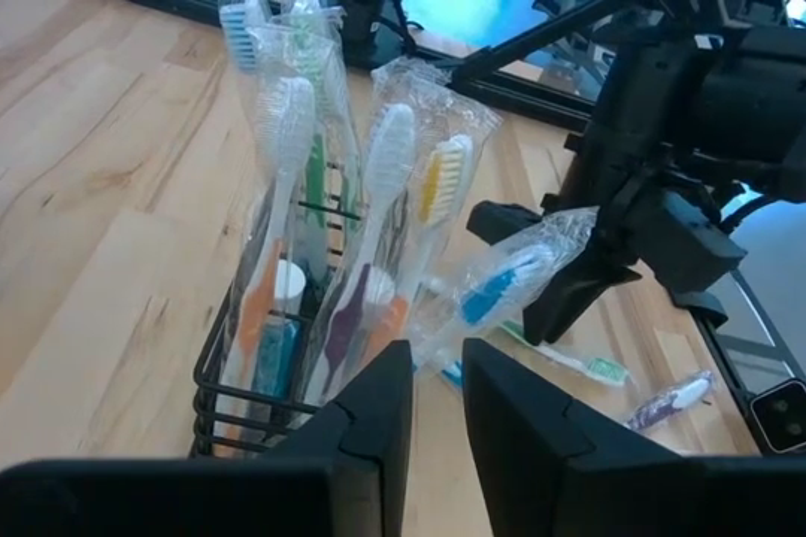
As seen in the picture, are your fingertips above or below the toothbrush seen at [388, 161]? below
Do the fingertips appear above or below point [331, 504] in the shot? above
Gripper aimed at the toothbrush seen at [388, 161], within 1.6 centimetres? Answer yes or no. no
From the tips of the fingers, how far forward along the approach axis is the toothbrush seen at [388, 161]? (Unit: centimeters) 5.9 centimetres
